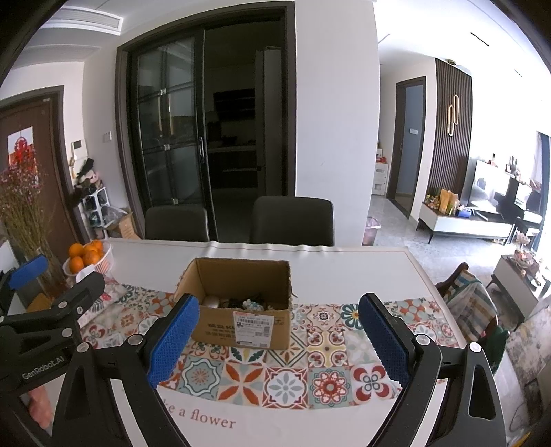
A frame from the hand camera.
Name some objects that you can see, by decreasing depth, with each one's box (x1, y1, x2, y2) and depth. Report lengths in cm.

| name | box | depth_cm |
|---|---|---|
| pink trash bin | [362, 217, 381, 246] | 196.2 |
| brown cardboard box | [107, 212, 141, 239] | 167.3 |
| glass sliding door | [130, 30, 217, 240] | 161.6 |
| black chair | [250, 196, 334, 246] | 95.6 |
| black chair | [145, 204, 210, 242] | 87.8 |
| brown cardboard box | [175, 258, 291, 350] | 51.6 |

